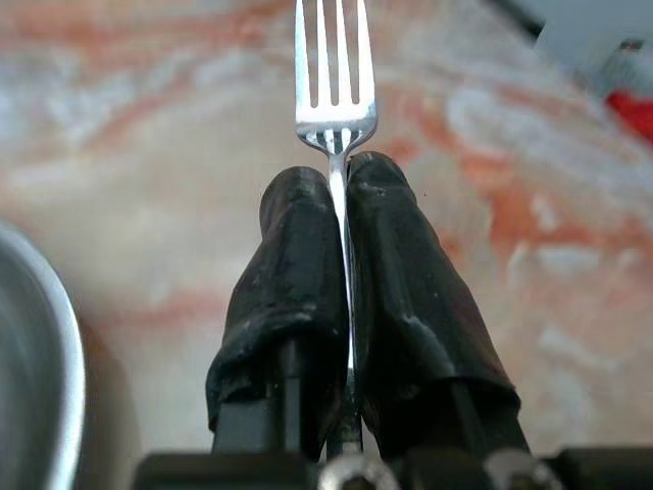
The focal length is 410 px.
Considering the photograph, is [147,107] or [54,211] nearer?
[54,211]

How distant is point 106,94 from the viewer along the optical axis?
23.5 centimetres

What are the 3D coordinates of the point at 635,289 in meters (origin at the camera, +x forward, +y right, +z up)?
(0.181, 0.140, -0.024)

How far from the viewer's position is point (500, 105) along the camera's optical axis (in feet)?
0.92

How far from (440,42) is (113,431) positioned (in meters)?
0.35

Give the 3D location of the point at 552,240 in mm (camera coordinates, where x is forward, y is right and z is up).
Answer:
(196, 110, -2)

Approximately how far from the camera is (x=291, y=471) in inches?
1.91

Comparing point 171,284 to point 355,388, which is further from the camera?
point 171,284

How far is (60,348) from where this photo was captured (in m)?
0.10

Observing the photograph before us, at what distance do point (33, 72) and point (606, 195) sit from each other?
0.34m

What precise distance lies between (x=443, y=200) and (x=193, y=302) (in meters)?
0.13

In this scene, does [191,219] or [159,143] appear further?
[159,143]

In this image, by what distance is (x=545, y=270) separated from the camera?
18.2cm

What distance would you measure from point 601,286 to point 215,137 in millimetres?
199

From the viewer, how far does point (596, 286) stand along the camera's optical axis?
7.07 inches

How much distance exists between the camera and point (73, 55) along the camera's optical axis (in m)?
0.26

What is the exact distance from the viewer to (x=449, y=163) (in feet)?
0.74

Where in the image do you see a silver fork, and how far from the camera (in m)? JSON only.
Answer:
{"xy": [336, 117], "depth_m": 0.110}
